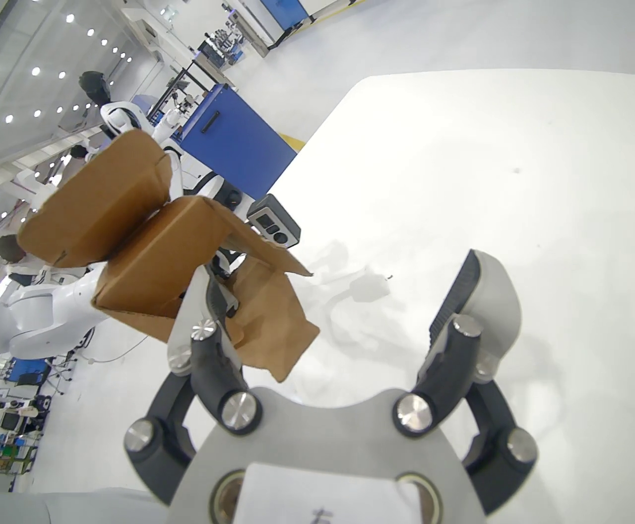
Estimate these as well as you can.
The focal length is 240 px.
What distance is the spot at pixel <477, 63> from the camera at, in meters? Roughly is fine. approximately 1.41m
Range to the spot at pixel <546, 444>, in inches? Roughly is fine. approximately 7in
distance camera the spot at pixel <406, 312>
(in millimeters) approximately 299mm
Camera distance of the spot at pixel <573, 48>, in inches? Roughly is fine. approximately 42in
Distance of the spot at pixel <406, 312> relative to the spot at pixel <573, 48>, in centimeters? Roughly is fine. approximately 174cm
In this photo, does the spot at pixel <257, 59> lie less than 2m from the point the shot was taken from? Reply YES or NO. NO
